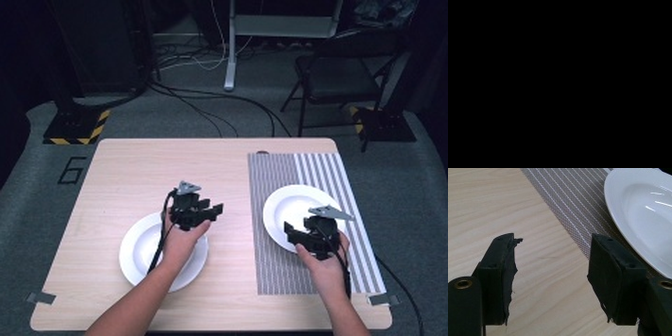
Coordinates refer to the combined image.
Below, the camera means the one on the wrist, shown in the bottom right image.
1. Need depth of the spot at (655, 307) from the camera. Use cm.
6.7 cm
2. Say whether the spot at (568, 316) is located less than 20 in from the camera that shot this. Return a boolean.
true
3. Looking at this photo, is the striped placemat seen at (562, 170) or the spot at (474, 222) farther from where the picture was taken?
the striped placemat seen at (562, 170)
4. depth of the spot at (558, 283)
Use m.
0.204 m
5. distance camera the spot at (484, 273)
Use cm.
7.1 cm
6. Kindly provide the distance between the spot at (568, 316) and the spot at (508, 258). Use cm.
12.4 cm
